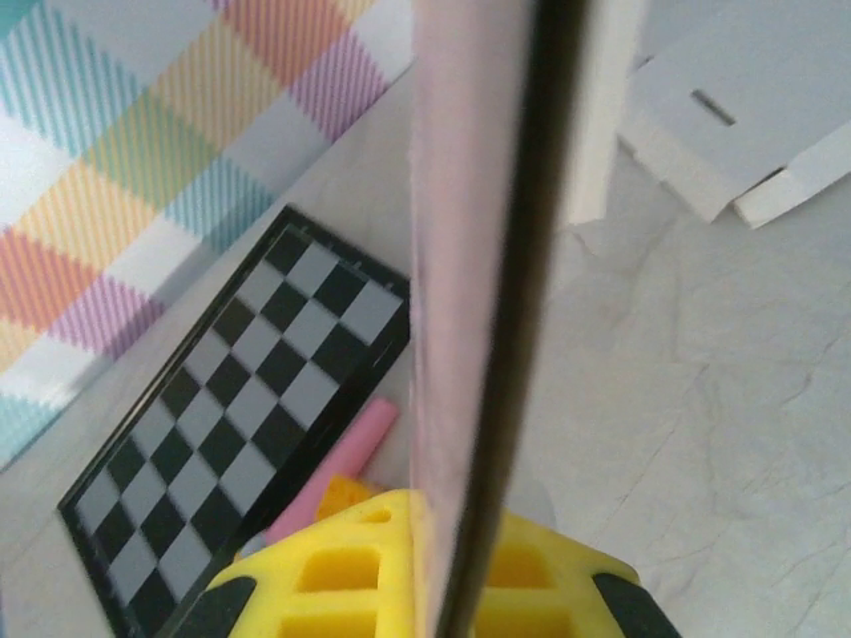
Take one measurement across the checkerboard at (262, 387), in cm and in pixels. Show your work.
Real size ≈ 35.0 cm
Opposite edges: (101, 600), (363, 254)
Size in the image = sqrt((363 - 101)^2 + (600 - 254)^2) = 434 px
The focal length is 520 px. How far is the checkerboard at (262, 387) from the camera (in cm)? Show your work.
Depth = focal length * real size / size in the image = 520 * 35.0 / 434 = 41.9 cm
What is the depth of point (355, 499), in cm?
33.4
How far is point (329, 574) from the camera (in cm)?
7.2
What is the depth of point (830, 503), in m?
0.28
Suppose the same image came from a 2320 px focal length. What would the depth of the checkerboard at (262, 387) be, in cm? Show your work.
Depth = focal length * real size / size in the image = 2320 * 35.0 / 434 = 187.1 cm
